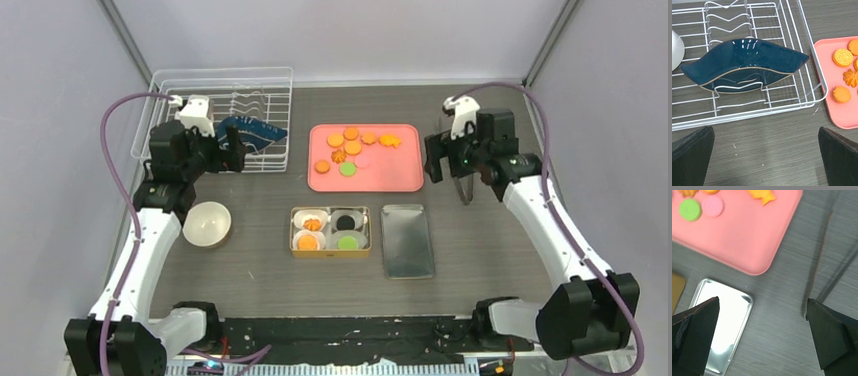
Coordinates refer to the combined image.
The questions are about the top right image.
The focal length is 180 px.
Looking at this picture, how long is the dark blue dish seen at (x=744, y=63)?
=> It's 166 mm long.
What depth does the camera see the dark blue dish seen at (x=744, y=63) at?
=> Its depth is about 262 mm.
